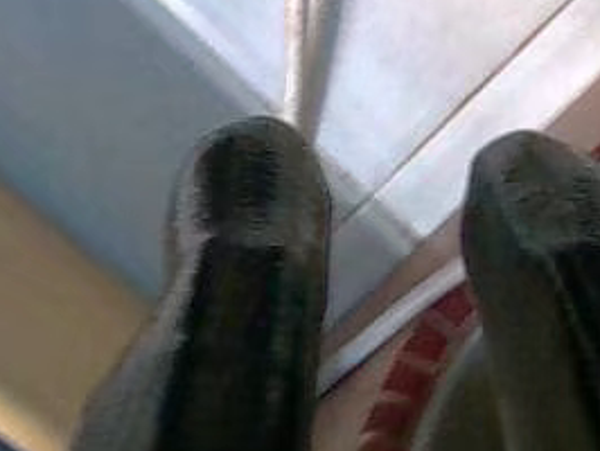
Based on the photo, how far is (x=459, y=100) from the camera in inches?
17.19

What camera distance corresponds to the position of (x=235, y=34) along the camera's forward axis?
43.5cm

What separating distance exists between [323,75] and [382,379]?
0.488ft

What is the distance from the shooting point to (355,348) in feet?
1.347

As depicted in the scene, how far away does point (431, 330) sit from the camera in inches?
15.14

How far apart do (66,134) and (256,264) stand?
1.321 ft

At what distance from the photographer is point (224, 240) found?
0.260 feet

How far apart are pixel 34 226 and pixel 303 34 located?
0.156 m

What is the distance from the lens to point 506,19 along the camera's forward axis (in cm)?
42.2

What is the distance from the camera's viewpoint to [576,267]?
7.1 centimetres

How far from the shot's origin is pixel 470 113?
1.438 ft

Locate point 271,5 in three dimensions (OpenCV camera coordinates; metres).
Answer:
(-0.014, -0.106, 0.430)

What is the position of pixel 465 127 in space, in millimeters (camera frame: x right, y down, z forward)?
(81, -48, 440)

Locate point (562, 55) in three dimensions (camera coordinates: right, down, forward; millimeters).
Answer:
(126, -82, 425)

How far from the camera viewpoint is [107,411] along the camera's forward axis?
0.067 meters
